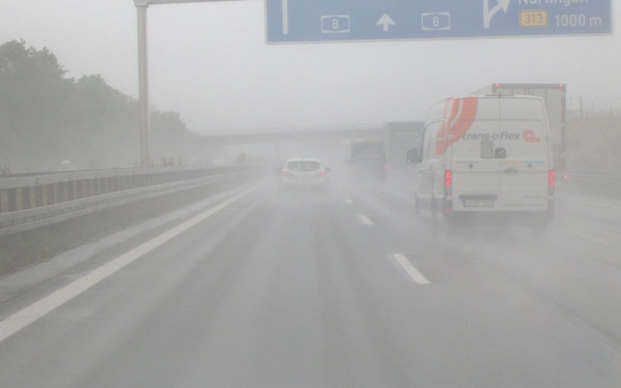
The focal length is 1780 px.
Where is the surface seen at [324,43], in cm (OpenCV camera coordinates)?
(52, -560, 6670)

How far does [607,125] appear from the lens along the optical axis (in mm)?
66490

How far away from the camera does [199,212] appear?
66.8m

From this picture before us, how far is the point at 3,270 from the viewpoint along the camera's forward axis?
21.9 m

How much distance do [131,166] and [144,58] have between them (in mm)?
4027

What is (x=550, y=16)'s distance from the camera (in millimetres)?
66556

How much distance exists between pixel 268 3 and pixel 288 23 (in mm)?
1058

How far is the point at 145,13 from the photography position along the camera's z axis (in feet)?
218

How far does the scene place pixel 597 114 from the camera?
6662 centimetres

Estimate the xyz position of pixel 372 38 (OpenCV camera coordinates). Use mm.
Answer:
(2295, -5763, 66497)

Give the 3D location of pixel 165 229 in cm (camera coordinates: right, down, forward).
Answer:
(-543, 131, 6667)

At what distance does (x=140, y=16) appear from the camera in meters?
66.2

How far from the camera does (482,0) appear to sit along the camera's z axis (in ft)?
218

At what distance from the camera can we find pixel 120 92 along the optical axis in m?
66.5
